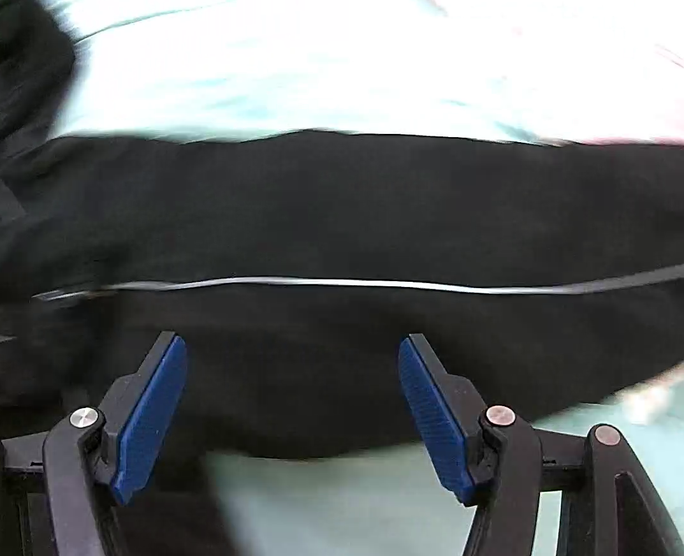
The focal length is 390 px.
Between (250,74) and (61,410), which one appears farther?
(250,74)

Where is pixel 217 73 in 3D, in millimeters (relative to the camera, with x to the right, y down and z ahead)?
(-132, -220, 369)

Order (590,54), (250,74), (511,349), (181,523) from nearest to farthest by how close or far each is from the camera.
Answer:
(181,523) → (511,349) → (590,54) → (250,74)

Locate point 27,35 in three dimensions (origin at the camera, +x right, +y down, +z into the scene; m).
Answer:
(-0.378, -0.289, 0.293)

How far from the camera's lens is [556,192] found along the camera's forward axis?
0.265m

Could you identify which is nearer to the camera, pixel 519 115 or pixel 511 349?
pixel 511 349

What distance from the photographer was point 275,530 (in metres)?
0.197

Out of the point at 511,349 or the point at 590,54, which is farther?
the point at 590,54

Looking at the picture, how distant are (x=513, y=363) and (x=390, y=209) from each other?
13.5cm

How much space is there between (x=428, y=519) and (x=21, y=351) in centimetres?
30.7

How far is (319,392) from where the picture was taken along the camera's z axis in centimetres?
21.9

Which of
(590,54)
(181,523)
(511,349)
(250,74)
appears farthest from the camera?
(250,74)

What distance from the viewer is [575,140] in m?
0.285

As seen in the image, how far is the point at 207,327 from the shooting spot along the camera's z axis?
23.6 cm

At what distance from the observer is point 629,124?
0.823 ft

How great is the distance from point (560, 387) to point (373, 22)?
0.445 m

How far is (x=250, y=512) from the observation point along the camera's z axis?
20.1 centimetres

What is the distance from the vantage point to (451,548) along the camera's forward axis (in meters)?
0.197

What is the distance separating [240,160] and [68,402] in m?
0.231

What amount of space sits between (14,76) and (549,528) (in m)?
0.701

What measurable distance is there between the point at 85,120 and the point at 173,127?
12.1 centimetres

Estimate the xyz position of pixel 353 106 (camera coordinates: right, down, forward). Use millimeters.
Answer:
(13, -162, 352)

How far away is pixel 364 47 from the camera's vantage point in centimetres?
39.4
